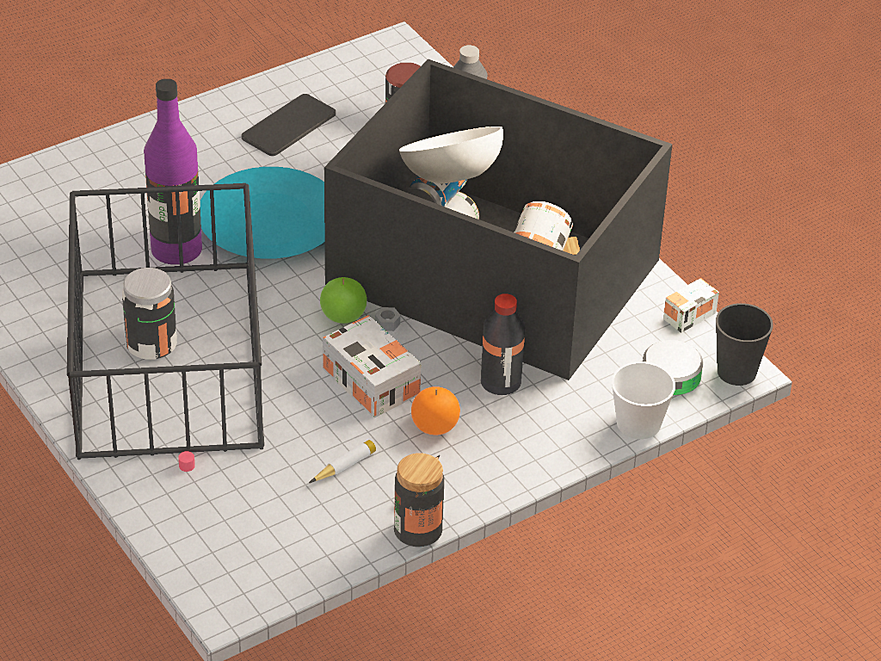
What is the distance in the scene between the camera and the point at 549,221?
339.8cm

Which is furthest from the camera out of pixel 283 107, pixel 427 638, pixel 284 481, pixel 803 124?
pixel 803 124

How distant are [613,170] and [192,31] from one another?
2208 mm

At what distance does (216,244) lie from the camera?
352.8 cm

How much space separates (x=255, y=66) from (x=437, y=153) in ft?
6.814

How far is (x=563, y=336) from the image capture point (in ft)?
10.863

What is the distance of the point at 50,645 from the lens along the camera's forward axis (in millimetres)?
4131

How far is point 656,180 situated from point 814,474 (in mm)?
1255

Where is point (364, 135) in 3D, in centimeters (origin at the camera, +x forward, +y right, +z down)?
(340.6, -10.9, -27.8)

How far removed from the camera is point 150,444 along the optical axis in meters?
3.214

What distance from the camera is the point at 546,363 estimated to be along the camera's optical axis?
11.026 ft

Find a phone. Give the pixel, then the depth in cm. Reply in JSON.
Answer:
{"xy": [288, 125], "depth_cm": 376.0}

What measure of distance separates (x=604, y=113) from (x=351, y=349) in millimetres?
2108

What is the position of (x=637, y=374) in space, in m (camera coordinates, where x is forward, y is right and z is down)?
(3.287, 0.271, 0.061)

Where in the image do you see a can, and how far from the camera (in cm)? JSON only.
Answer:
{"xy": [677, 363], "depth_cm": 333.9}

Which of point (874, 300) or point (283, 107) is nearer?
point (283, 107)

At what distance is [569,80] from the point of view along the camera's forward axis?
537.7cm

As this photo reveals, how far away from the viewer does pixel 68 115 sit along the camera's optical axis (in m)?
5.233
